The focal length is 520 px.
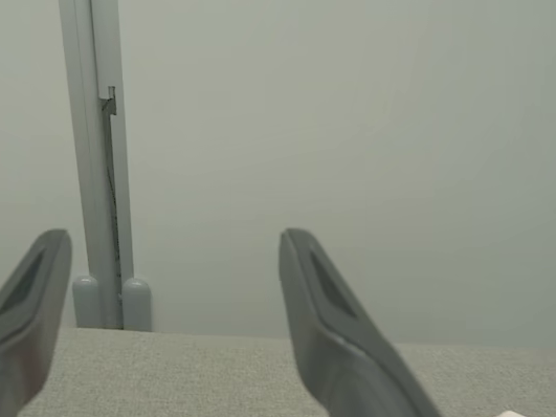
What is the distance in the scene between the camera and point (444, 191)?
661 millimetres

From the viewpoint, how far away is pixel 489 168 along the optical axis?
65.3 cm

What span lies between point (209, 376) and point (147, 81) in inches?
14.83

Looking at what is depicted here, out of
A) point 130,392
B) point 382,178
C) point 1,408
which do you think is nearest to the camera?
point 1,408

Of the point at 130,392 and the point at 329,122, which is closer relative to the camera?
the point at 130,392

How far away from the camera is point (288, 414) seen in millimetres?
312

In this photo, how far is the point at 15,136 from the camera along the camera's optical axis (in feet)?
1.959

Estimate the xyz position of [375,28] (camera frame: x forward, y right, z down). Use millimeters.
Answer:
(587, 102, -194)

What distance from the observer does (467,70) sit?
0.611 metres

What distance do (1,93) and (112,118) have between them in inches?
5.61

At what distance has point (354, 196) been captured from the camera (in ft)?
2.152

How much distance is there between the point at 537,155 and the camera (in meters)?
0.651

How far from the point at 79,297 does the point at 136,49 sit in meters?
0.342

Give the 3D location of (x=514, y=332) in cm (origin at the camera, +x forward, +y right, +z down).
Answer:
(73.7, 29.6, 15.9)

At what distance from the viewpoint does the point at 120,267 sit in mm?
700

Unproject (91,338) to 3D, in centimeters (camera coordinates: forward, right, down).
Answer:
(36.7, -13.8, 9.8)

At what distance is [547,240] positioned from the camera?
0.693 metres

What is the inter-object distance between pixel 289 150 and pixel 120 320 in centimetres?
33.9

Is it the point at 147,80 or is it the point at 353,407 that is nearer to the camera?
the point at 353,407

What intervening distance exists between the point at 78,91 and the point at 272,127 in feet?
0.783

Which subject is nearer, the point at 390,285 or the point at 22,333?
the point at 22,333

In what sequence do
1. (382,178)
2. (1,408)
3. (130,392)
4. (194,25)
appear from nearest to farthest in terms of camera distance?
1. (1,408)
2. (130,392)
3. (194,25)
4. (382,178)

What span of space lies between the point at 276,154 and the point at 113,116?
20.3cm
